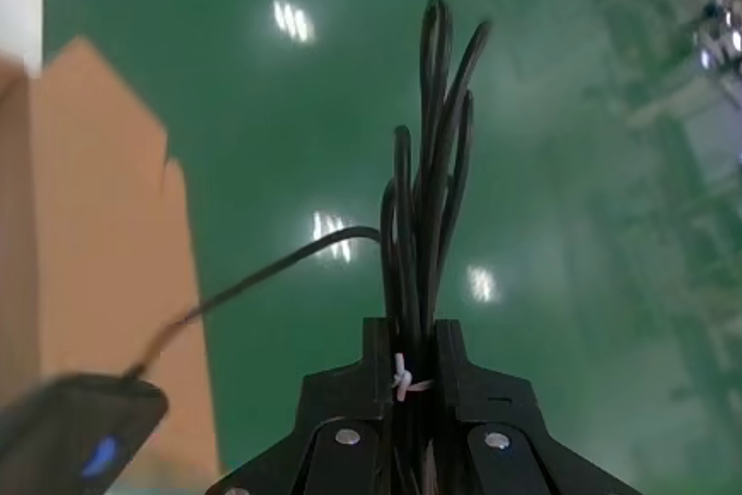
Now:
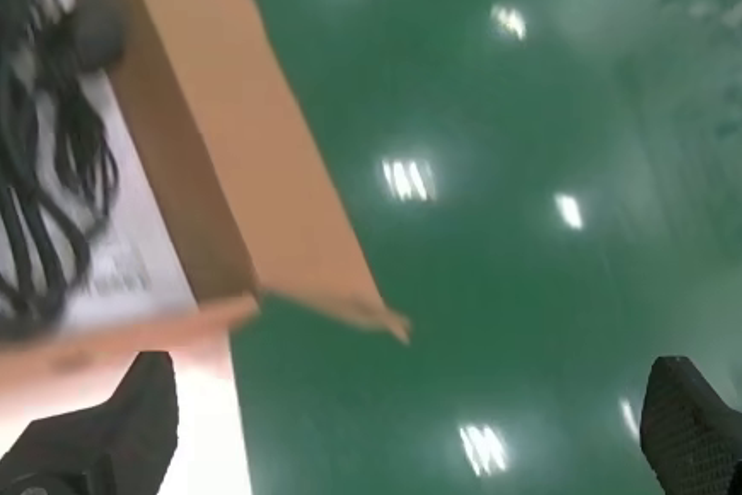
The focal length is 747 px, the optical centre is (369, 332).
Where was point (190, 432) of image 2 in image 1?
out of view
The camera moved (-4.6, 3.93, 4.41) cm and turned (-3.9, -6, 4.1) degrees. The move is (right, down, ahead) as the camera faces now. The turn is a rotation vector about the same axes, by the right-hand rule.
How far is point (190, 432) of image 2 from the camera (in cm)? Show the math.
Same point in image 1: out of view, so can't triangulate
Depth: about 35.5 cm
